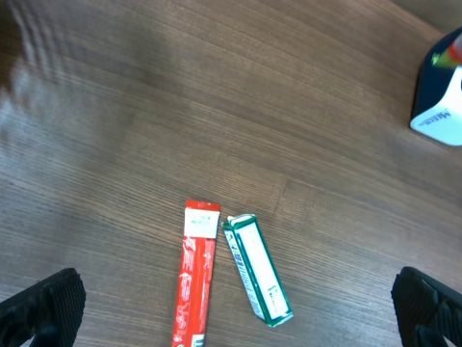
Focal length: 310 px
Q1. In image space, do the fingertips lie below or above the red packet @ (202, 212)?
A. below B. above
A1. A. below

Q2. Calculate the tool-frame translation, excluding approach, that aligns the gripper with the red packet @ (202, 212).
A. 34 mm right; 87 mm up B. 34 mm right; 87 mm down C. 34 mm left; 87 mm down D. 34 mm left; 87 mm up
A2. C. 34 mm left; 87 mm down

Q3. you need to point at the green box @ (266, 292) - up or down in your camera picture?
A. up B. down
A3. B. down

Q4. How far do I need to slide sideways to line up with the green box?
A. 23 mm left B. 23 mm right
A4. B. 23 mm right

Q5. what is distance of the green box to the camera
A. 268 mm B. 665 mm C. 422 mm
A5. A. 268 mm

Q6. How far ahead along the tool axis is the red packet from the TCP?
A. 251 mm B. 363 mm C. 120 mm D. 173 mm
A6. D. 173 mm

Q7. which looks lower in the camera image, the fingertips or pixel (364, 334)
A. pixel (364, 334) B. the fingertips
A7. A. pixel (364, 334)

